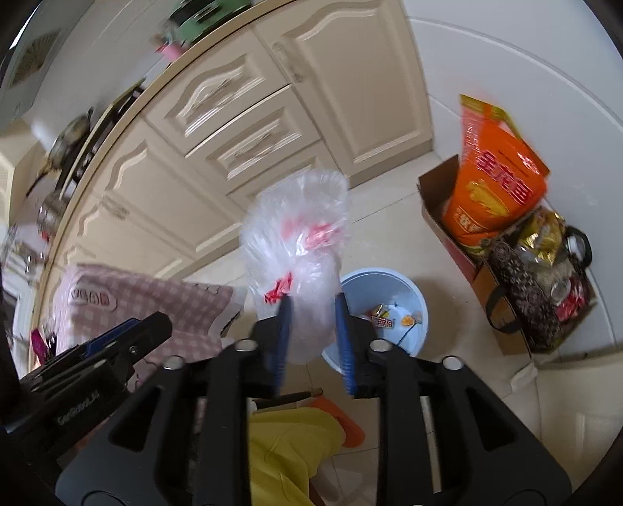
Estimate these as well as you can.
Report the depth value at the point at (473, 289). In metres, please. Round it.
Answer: roughly 0.60 m
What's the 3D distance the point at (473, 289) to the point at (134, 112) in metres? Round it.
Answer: roughly 1.14 m
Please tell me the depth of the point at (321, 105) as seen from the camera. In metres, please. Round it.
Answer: roughly 0.65 m
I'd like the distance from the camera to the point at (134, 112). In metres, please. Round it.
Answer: roughly 0.48 m
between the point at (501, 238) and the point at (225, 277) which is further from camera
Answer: the point at (225, 277)
